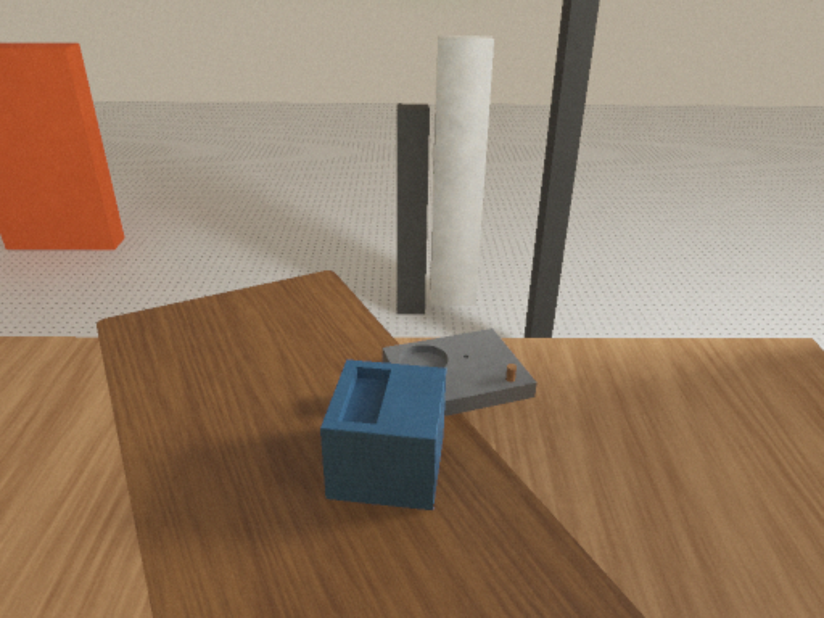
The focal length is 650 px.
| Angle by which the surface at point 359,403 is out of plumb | 89 deg |
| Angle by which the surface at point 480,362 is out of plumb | 90 deg |
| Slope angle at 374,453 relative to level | 90 deg |
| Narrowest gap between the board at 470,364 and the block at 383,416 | 1 cm |
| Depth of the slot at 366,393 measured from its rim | 1 cm |
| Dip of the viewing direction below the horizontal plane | 31 deg |
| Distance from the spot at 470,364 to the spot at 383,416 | 15 cm |
